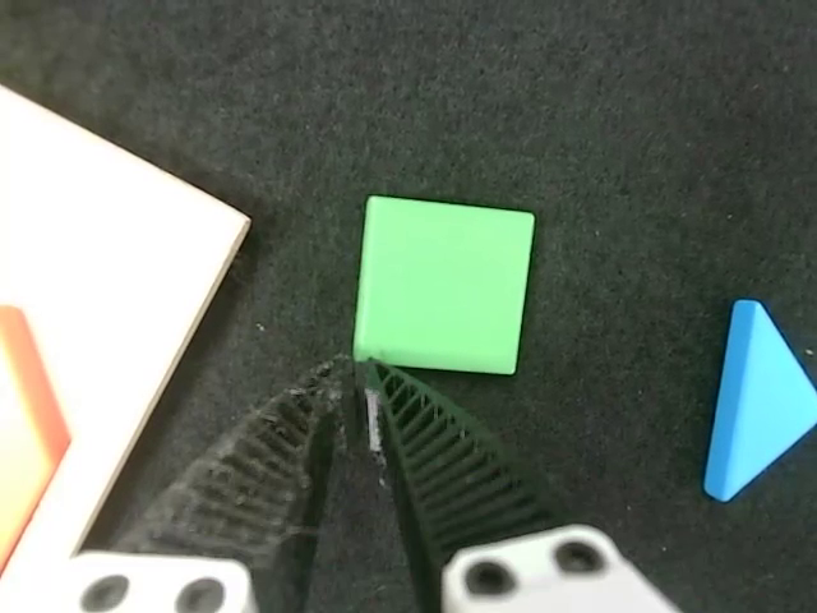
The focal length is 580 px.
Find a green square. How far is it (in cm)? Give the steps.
Location: (448, 284)
Endpoints: (359, 277), (525, 295)
Apparent span = √((525 − 359)² + (295 − 277)²) = 167 px
Actual span ≈ 3.7 cm
Distance from the camera = focal length × actual span ÷ apparent span = 580 × 3.7 ÷ 167 = 12.9 cm
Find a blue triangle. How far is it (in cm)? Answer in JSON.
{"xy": [755, 402], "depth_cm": 13.6}
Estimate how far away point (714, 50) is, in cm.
13.3
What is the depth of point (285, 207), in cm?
12.8
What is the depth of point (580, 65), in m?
0.130
